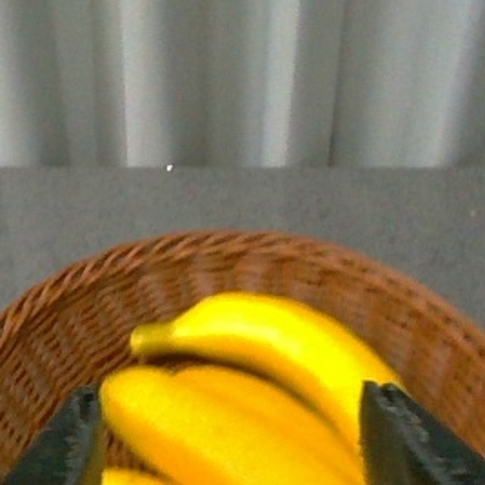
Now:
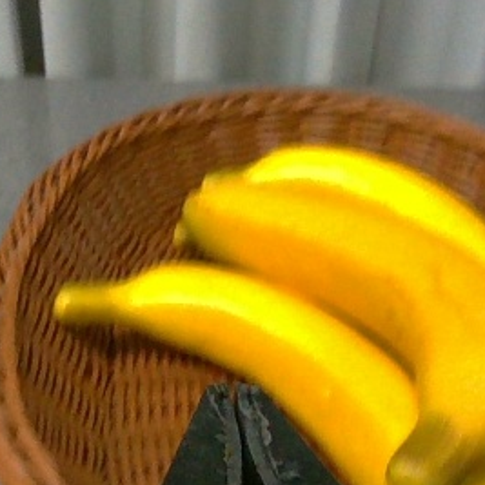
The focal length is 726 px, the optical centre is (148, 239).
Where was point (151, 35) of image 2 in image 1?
[104, 117]
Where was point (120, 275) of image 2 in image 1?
hidden
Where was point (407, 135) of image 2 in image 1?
[343, 279]
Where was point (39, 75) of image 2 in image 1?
out of view
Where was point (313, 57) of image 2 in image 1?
[269, 140]
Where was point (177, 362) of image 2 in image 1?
out of view
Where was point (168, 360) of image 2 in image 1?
out of view
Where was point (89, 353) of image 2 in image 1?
out of view
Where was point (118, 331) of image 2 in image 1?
out of view
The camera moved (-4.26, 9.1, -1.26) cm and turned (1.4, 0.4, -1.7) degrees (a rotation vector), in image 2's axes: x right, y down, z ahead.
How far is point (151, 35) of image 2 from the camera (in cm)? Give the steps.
Match in image 1: (104, 117)
Lens distortion: small
Corrected for the turn = (104, 117) rotated by (-1.4, -0.4, 1.7) degrees = (102, 134)
Shift in y = 134 - 35 = 99 px
Pixels from centre = 134 - 239 = -105 px
Depth = (focal length * move down - pixels from centre * move ahead) / shift = (726 * 9.1 - (-105) * (-1.26)) / 99 = (6606.6 - 132.3) / 99 = 6474.3 / 99 = 65.4 cm
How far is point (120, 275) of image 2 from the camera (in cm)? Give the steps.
Match in image 1: hidden, so can't triangulate
Depth: about 35.4 cm
